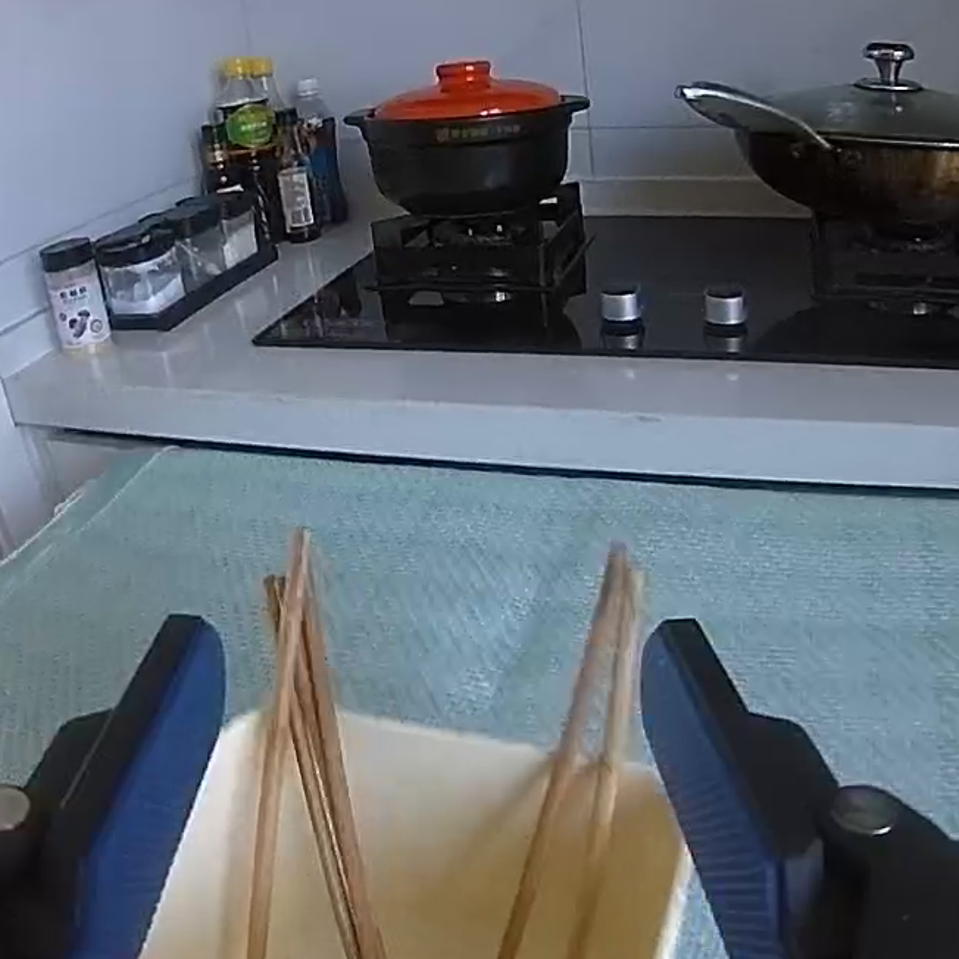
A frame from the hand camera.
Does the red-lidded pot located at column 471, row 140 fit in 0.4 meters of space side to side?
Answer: yes
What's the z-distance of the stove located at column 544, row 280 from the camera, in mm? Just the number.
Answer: 865
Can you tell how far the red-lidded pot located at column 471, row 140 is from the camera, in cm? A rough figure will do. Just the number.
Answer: 83
